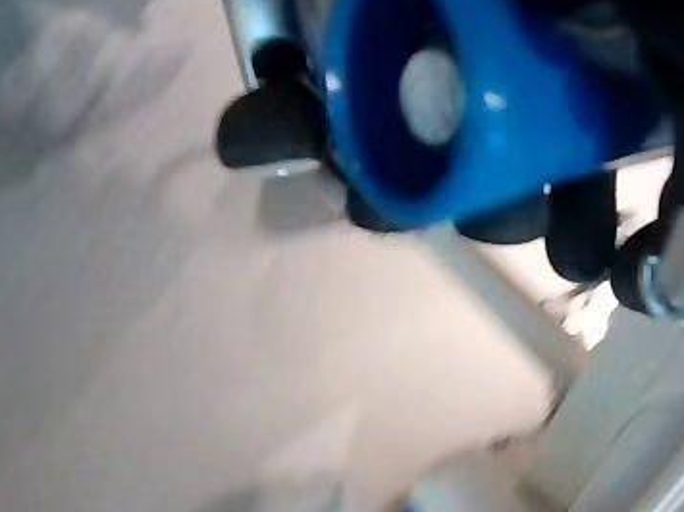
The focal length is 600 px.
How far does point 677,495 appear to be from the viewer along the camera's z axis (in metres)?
0.242

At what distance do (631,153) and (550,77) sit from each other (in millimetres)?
25

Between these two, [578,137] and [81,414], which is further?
[81,414]

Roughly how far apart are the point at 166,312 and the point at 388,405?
51.4 centimetres

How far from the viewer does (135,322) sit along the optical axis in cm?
71.1

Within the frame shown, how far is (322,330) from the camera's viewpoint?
0.886m

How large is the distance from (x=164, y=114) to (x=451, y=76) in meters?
0.549

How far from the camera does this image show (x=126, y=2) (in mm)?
529

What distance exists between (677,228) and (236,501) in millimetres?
1028

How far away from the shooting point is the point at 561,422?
0.317 m

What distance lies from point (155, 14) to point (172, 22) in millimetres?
14

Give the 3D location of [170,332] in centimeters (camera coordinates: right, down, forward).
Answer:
(-19.3, 9.0, 74.4)

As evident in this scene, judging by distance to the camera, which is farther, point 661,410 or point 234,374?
point 234,374

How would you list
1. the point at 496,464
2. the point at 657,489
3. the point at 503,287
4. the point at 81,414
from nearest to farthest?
the point at 657,489, the point at 496,464, the point at 503,287, the point at 81,414

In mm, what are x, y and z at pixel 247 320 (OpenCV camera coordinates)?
(-116, 83, 796)

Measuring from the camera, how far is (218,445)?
90.3 cm

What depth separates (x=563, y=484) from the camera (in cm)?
31.9

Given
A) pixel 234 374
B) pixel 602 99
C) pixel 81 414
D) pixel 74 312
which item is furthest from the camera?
pixel 234 374

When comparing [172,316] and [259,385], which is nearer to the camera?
[172,316]

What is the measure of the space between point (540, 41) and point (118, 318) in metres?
0.681

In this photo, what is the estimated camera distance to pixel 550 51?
0.074 meters

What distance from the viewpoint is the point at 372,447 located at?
45.62 inches

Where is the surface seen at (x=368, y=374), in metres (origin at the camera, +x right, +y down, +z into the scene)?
(0.046, 0.200, 1.013)
